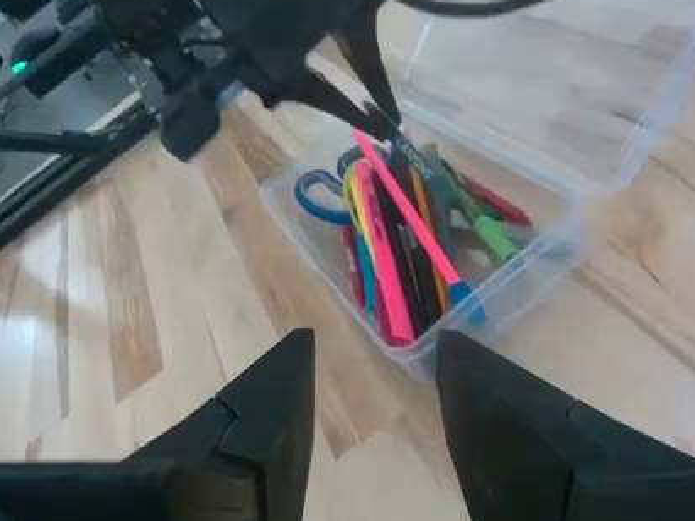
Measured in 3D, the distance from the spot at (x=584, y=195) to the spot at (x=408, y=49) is 264 mm.
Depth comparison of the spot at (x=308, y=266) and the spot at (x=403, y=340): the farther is the spot at (x=308, y=266).
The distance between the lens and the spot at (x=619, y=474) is 57 mm.
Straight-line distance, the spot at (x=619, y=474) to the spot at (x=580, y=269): 253 mm.
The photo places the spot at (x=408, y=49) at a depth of 515 mm.
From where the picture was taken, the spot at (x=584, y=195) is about 320 mm away.
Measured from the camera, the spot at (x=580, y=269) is 292 mm away.
